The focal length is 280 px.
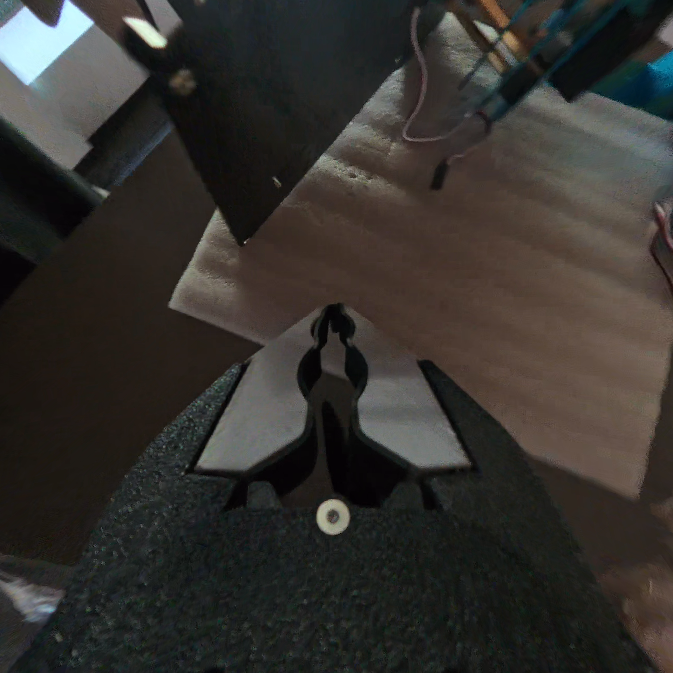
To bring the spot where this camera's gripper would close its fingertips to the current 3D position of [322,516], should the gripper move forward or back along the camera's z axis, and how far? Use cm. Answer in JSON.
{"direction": "back", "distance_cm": 10.0}

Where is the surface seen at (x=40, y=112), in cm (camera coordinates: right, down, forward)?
(-110.6, -83.6, 105.3)

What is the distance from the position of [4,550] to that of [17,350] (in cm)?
10.5

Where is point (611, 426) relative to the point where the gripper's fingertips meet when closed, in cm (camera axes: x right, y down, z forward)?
(17.7, 7.3, 2.9)

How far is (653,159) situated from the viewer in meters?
0.205

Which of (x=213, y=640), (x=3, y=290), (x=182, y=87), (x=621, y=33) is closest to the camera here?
(x=213, y=640)

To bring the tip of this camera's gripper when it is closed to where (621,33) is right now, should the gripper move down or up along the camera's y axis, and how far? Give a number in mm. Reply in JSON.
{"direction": "up", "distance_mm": 125}

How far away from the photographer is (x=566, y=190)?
7.77 inches

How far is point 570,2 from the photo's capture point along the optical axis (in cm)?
11.6

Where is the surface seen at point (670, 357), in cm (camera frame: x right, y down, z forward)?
(22.4, 1.4, 18.9)

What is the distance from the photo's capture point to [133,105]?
4.414 feet

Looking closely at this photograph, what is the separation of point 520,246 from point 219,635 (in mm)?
230

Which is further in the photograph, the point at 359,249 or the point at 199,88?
the point at 359,249

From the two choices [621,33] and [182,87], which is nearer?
[182,87]

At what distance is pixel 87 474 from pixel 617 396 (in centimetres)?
32.3

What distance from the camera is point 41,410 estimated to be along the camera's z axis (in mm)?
159

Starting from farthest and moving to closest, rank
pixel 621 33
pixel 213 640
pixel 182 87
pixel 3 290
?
pixel 3 290 > pixel 621 33 > pixel 182 87 > pixel 213 640

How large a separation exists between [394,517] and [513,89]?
0.203m

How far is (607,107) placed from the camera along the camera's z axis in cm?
20.8

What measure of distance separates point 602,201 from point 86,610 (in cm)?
30.6

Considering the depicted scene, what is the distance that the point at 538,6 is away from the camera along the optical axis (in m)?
0.132

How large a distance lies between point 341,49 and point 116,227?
6.27 inches

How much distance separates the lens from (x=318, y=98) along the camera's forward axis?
11.9 centimetres

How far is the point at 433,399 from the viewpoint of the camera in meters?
0.081

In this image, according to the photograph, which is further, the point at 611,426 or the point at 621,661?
the point at 611,426

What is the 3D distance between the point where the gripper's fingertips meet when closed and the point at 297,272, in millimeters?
43

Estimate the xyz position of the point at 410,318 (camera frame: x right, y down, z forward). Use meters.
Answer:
(0.047, -0.012, 0.179)
